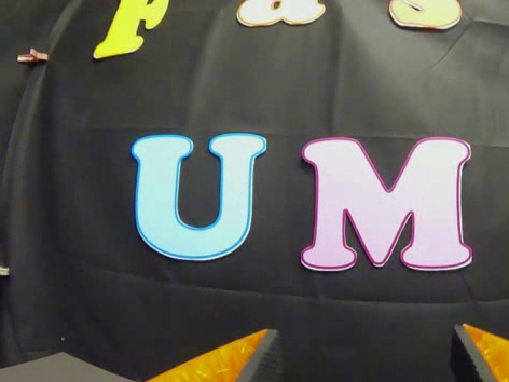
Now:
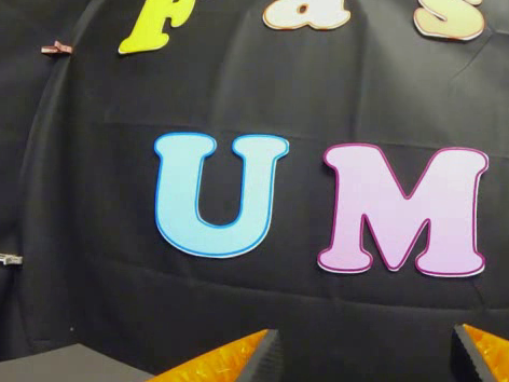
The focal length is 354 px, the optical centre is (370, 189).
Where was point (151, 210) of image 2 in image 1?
[132, 215]
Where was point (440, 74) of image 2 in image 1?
[418, 65]
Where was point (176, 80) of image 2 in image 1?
[152, 82]
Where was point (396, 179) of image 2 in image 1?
[377, 172]
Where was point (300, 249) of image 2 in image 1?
[282, 248]
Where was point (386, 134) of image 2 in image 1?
[365, 127]
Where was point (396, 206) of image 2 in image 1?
[378, 200]
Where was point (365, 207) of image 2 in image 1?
[346, 202]
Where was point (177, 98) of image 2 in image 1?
[153, 100]
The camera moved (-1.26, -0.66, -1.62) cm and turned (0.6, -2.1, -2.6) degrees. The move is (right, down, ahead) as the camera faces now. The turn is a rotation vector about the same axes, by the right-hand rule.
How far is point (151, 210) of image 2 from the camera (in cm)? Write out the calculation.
In image 1: (132, 215)
Lens distortion: too large to triangulate
Estimated depth ≈ 72.4 cm
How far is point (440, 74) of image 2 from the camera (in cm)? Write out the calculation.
In image 1: (418, 65)
Lens distortion: too large to triangulate
Estimated depth ≈ 81.2 cm
